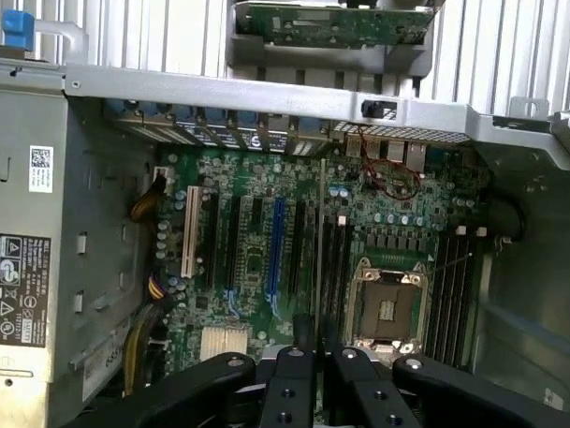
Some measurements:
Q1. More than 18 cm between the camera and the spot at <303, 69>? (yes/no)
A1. yes

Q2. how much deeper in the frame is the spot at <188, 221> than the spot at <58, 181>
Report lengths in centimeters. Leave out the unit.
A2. 13.7

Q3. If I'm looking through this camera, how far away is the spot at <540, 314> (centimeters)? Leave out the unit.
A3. 29.2

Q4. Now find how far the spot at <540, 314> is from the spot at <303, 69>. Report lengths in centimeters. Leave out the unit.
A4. 30.4

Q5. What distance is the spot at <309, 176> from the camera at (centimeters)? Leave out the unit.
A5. 36.0

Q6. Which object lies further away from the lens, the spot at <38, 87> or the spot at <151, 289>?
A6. spot at <151, 289>

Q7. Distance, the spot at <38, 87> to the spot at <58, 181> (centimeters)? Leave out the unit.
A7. 5.2

